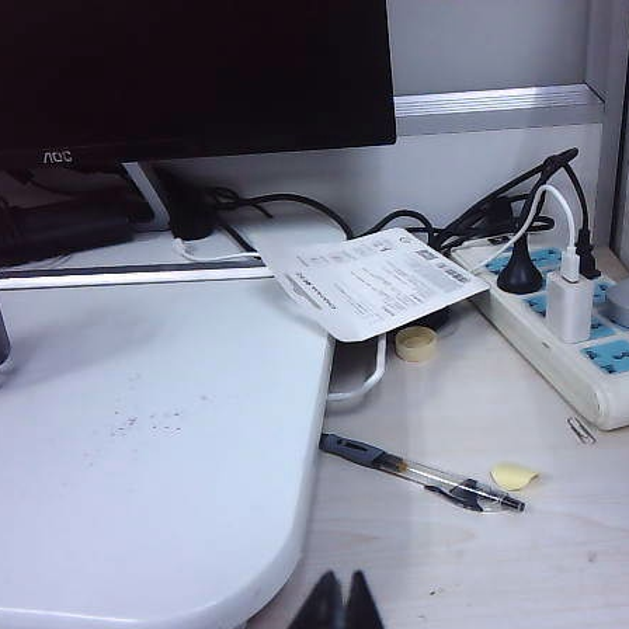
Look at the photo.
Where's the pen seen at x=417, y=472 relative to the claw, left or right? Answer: Right.
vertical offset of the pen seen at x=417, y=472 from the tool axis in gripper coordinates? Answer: Down 7 in.
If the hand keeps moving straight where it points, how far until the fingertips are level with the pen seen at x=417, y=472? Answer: ~9 in.
